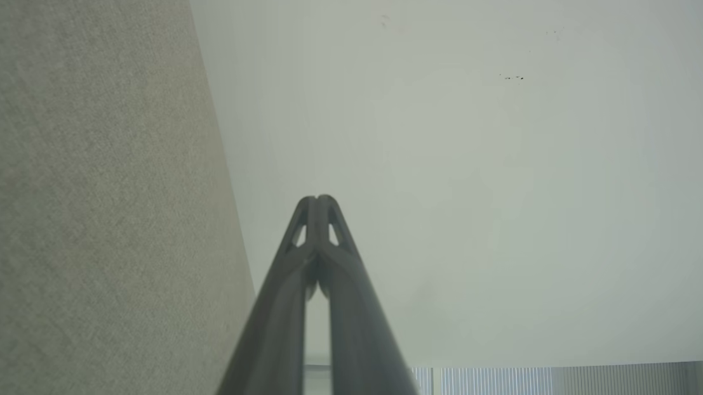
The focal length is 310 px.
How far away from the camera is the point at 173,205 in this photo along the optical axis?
22.9cm

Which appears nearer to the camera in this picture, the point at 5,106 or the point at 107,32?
the point at 5,106

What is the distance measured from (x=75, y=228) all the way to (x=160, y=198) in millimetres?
71

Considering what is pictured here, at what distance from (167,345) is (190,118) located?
18.3 centimetres

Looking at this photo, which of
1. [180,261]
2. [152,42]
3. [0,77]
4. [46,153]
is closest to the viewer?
[0,77]

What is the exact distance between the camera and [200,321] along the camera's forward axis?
0.935ft

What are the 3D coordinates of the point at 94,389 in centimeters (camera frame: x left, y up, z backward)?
(14.4, -10.9, -16.1)

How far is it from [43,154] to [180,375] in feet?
0.69

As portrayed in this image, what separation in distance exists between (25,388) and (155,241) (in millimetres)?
103

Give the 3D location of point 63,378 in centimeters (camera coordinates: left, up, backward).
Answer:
(14.4, -9.2, -14.2)

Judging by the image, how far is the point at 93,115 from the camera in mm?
150

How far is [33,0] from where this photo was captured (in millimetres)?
112

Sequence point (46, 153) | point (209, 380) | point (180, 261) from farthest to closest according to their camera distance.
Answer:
point (209, 380)
point (180, 261)
point (46, 153)

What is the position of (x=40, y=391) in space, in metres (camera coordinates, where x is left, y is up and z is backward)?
(0.145, -0.092, -0.130)

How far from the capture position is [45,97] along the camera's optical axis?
12.2cm

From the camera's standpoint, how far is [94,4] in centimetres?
14.4

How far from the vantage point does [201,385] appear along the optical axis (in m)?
0.29

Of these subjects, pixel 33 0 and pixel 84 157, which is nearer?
pixel 33 0

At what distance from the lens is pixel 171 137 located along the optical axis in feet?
0.73

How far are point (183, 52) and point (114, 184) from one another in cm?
13.2

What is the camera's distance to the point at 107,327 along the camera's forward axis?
16.8 centimetres

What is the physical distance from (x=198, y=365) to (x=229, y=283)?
93 mm

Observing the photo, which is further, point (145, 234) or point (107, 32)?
point (145, 234)
